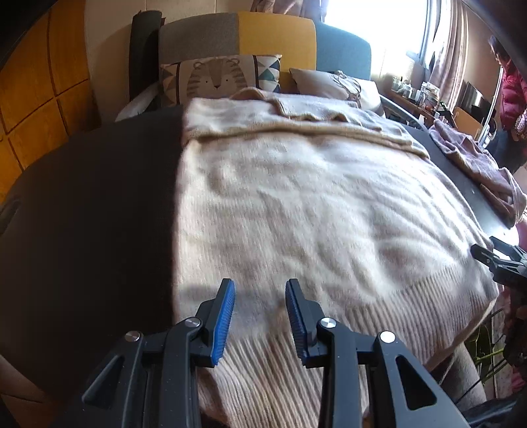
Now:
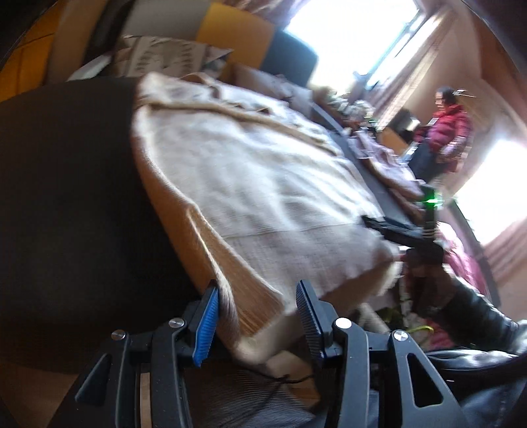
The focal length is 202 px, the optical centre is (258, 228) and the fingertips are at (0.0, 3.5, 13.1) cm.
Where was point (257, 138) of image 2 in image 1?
[334, 155]
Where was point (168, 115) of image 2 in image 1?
[222, 146]
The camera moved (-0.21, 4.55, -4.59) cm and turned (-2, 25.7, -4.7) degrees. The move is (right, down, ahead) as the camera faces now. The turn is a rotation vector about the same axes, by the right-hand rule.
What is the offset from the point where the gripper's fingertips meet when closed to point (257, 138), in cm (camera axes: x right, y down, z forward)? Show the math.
Same point in image 1: (334, 155)
Lens distortion: too large to triangulate
Depth by eye ≈ 30.2 cm
Right of the camera ≈ -0.3 cm
Down from the camera ≈ -14.6 cm
From the fingertips = (right, down, depth) - fingertips = (-0.3, -14.6, 30.2) - (0.0, 3.5, 13.1) = (-0.3, -18.1, 17.1) cm
Would the fingertips close on that exact spot? no
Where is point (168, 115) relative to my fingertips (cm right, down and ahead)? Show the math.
Same point in image 1: (222, 146)
Lens distortion: too large to triangulate
Depth by eye ≈ 23.3 cm
Right of the camera ≈ -12.8 cm
Down from the camera ≈ -16.1 cm
From the fingertips = (right, down, depth) - fingertips = (-12.8, -16.1, 23.3) - (0.0, 3.5, 13.1) = (-12.8, -19.6, 10.2) cm
Would the fingertips close on that exact spot? no
